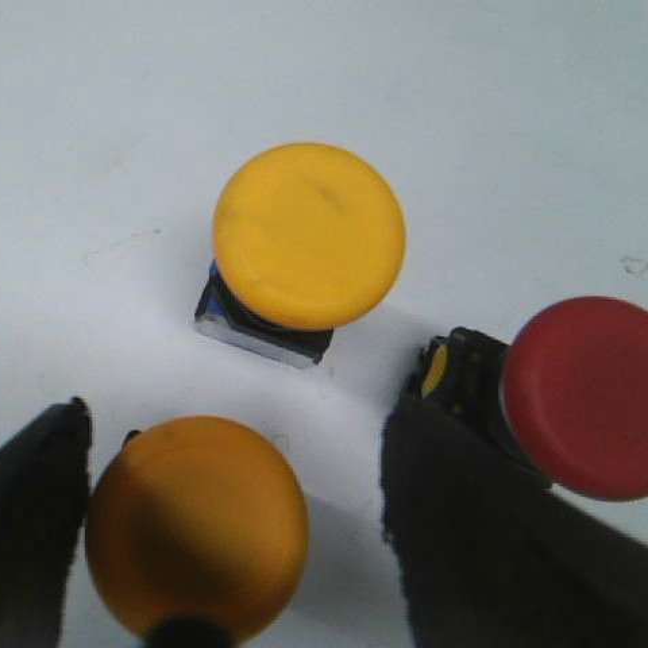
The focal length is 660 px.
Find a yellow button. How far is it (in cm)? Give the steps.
Pixel: (200, 528)
Edges: (85, 531), (309, 531)
Apparent size = 309 − 85 = 224 px
Real size ≈ 3.8 cm
Depth = focal length × real size ÷ apparent size = 660 × 3.8 ÷ 224 = 11.2 cm
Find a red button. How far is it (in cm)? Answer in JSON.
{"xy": [590, 397], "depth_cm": 12.4}
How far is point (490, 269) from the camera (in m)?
0.21
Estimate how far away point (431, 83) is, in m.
0.22
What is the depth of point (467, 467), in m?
0.09
